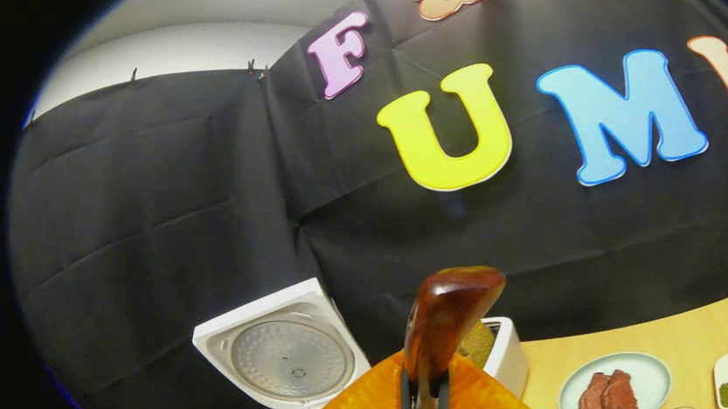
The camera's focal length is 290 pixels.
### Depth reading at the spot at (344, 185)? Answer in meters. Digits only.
0.974

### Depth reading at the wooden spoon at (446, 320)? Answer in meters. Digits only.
0.077

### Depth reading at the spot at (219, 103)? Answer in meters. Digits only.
1.113

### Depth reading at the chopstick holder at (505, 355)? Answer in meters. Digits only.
0.353

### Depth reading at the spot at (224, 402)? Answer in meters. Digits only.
0.642

